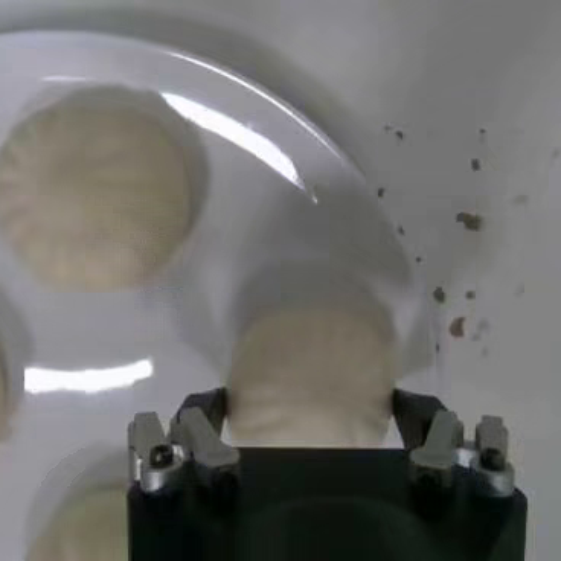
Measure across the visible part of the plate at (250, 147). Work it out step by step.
True size ≈ 20.3 cm
Opposite edges: (115, 37), (115, 480)
Apparent size = 480 − 37 = 443 px
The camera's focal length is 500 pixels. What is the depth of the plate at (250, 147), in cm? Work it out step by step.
Depth = focal length × true size / apparent size = 500 × 20.3 / 443 = 22.9 cm
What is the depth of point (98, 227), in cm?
20.7
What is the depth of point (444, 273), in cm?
26.4
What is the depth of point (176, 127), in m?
0.227
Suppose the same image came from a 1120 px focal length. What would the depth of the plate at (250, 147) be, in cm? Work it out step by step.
Depth = focal length × true size / apparent size = 1120 × 20.3 / 443 = 51.3 cm
